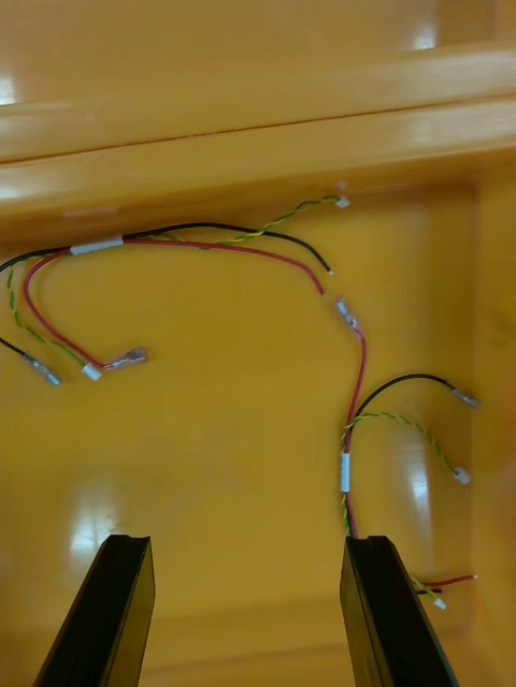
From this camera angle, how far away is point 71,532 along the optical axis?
0.235 meters

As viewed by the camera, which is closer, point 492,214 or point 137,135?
point 137,135

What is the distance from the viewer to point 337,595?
10.05 inches

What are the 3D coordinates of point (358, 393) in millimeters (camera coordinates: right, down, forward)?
(57, 26, 222)

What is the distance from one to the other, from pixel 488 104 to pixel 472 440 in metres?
0.172

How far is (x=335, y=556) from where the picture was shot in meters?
0.248

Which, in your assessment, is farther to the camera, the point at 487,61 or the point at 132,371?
the point at 132,371

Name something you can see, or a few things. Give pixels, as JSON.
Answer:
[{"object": "cables", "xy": [344, 471]}]

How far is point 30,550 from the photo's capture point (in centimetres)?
23.7

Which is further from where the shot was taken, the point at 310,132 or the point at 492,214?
the point at 492,214

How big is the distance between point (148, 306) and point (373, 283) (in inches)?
4.32

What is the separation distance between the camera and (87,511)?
0.232m

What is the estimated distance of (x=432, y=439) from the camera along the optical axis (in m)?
0.231

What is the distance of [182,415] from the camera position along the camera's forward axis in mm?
220

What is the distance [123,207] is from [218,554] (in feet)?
0.644

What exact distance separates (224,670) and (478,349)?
0.245 m

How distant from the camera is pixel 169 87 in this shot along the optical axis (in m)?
0.125

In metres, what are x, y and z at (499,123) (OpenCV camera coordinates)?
(0.077, -0.068, 0.130)
